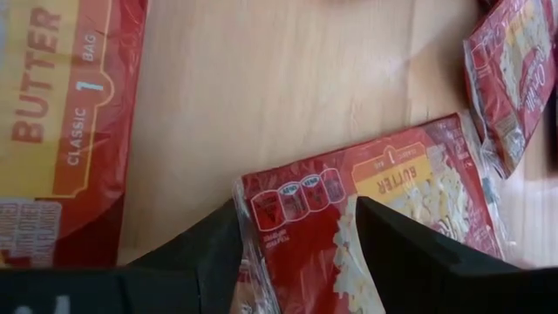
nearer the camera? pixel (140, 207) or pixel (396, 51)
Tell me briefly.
The closer one is pixel (140, 207).
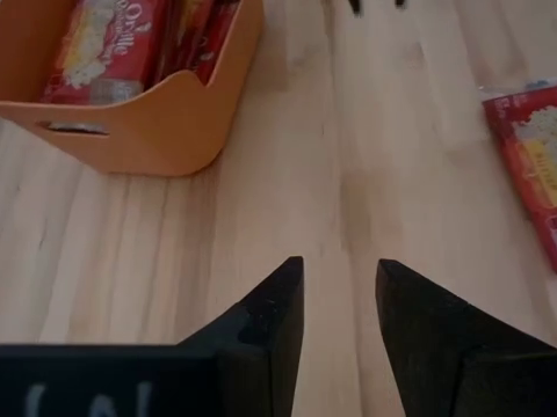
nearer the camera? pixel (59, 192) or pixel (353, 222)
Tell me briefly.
The closer one is pixel (353, 222).
